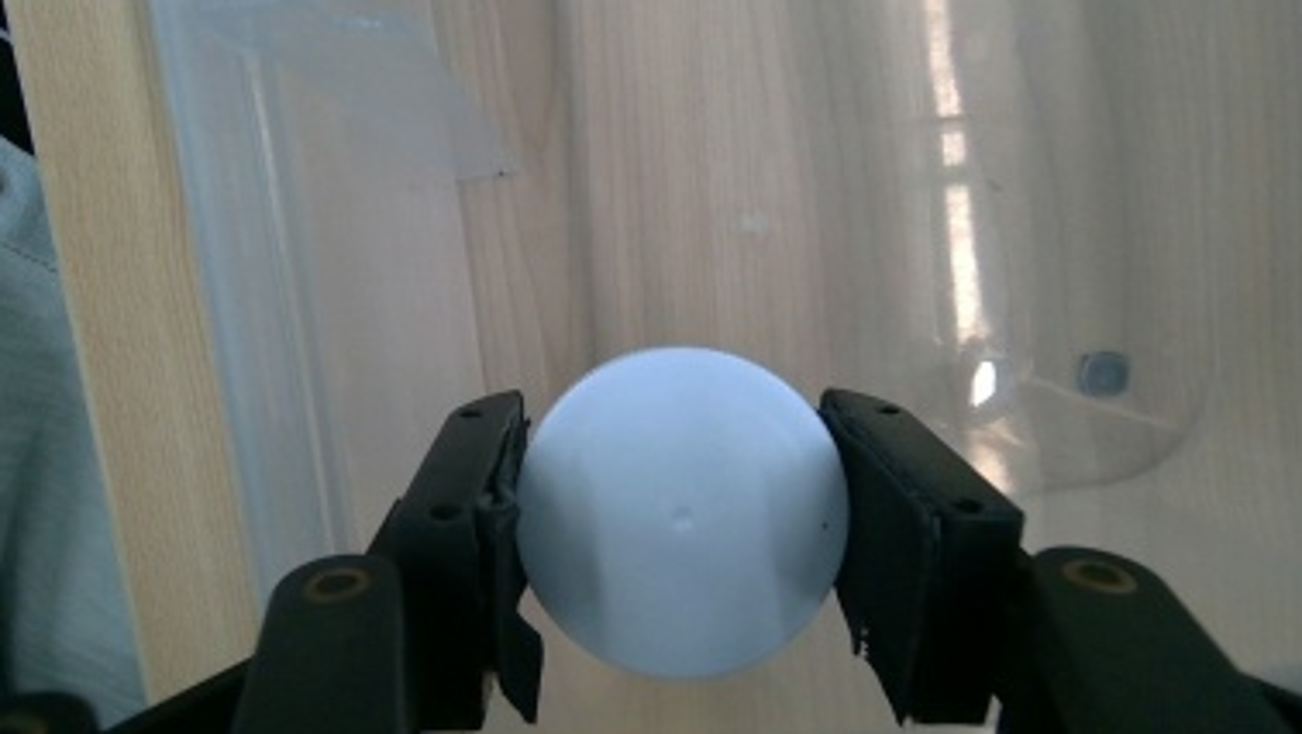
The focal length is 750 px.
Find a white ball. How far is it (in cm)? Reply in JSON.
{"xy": [676, 511], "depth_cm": 8.7}
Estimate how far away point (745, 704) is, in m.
0.19
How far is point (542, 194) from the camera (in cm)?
17.6
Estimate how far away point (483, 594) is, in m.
0.07
